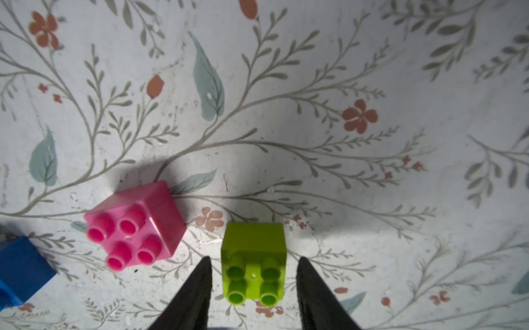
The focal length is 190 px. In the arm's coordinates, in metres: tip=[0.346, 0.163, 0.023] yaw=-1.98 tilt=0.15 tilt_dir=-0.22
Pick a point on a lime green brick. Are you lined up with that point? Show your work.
Lime green brick: pixel (253, 245)
Spot straight below the gripper: (258, 267)
Offset right in the picture ≈ -0.002 m
Offset up in the picture ≈ 0.013 m
Picture right, in the arm's axes = (cos(yaw), sin(yaw)) = (cos(-1.98), sin(-1.98)) = (-0.398, -0.917)
Picture up, in the arm's axes = (-sin(yaw), cos(yaw)) = (0.917, -0.398)
Move = offset right · picture right + offset up · picture up = -0.002 · (-0.398, -0.917) + 0.013 · (0.917, -0.398) = (0.013, -0.003) m
Target = tip + move = (0.346, 0.163) + (0.013, -0.003) = (0.359, 0.160) m
Distance to move = √(0.013² + (-0.003)²) = 0.013 m
Lined up (within 0.02 m)? 0.013 < 0.02, so yes
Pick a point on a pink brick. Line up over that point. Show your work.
Pink brick: pixel (134, 225)
Spot straight below the gripper: (258, 267)
Offset right in the picture ≈ -0.053 m
Offset up in the picture ≈ 0.028 m
Picture right, in the arm's axes = (cos(yaw), sin(yaw)) = (cos(-1.98), sin(-1.98)) = (-0.398, -0.917)
Picture up, in the arm's axes = (-sin(yaw), cos(yaw)) = (0.917, -0.398)
Move = offset right · picture right + offset up · picture up = -0.053 · (-0.398, -0.917) + 0.028 · (0.917, -0.398) = (0.047, 0.037) m
Target = tip + move = (0.346, 0.163) + (0.047, 0.037) = (0.393, 0.200) m
Distance to move = √(0.047² + 0.037²) = 0.060 m
Lined up before moving (within 0.02 m)? 0.060 ≥ 0.02, so no
